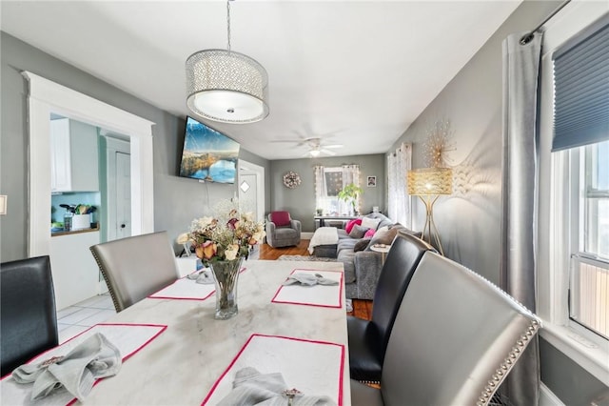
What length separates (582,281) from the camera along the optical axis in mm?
1057

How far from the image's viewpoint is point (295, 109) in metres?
2.81

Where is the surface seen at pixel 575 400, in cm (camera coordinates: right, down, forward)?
(125, 91, 103)

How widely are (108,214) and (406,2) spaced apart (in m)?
4.21

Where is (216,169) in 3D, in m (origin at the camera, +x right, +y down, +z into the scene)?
(-1.39, -0.53, 3.55)

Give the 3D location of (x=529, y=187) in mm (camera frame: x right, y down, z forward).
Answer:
(1181, -82, 1179)

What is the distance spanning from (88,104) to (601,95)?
3286 mm

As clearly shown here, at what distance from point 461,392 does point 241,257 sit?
33.2 inches

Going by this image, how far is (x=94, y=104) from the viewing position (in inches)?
78.5

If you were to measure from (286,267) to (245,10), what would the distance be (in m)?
1.67

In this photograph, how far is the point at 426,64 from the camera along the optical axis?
1886 millimetres

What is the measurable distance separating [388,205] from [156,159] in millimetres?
4809

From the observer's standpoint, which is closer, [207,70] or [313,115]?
[207,70]

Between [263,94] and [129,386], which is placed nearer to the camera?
[129,386]

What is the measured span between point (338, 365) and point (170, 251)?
143cm

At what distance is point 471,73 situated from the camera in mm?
1819

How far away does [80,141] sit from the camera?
2.98 meters

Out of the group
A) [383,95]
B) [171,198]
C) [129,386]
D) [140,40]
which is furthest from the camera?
[171,198]

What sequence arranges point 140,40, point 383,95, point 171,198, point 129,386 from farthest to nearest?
point 171,198 > point 383,95 > point 140,40 > point 129,386

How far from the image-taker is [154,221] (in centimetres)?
267

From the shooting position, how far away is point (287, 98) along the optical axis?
252 centimetres

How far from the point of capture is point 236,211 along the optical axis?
109 centimetres
